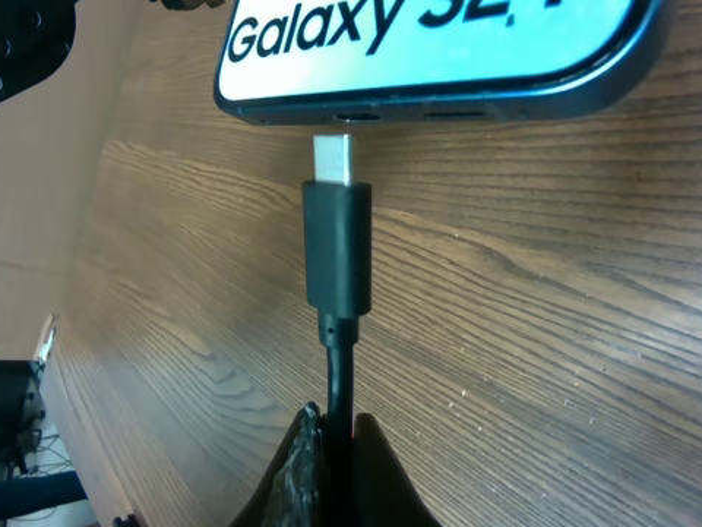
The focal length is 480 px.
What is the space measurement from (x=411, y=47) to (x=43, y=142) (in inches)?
31.83

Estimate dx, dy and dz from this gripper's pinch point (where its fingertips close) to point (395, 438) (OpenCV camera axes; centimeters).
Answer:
(2.7, 6.9, 18.7)

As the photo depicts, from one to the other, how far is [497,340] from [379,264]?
9.5 centimetres

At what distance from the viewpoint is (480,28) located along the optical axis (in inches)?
2.23

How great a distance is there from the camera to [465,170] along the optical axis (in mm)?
279

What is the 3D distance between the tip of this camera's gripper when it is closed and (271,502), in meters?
0.036

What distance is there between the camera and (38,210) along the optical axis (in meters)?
0.721

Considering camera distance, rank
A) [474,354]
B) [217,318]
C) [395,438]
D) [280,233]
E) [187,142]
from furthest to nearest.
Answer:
[187,142] > [217,318] > [280,233] > [395,438] > [474,354]

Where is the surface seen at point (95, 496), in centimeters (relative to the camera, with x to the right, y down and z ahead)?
(-30.4, 27.8, 56.0)

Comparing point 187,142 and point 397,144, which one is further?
point 187,142

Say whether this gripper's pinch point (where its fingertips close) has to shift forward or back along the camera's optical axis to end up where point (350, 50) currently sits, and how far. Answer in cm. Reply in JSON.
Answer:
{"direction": "back", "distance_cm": 2.5}

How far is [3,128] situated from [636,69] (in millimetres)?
829

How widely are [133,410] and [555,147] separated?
1.642 feet

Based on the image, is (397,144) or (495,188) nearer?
(495,188)

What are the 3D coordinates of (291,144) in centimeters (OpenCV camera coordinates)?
(-5.0, -10.1, 40.0)

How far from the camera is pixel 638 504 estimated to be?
195 mm

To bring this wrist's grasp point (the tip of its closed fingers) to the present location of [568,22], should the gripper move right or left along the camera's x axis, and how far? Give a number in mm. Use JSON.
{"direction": "right", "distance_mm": 24}

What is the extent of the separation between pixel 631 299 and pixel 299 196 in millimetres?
249

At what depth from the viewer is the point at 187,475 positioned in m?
0.430

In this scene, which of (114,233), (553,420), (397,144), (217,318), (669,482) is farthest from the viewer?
(114,233)

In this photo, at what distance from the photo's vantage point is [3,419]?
3374mm

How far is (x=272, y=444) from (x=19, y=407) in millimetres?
4014

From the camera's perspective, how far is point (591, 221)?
0.226 m

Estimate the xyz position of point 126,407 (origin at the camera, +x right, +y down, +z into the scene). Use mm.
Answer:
(-258, 165, 542)

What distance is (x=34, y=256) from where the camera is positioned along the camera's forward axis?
73.2cm

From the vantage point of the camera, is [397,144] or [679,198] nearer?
[679,198]

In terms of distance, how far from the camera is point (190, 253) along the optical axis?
490 mm
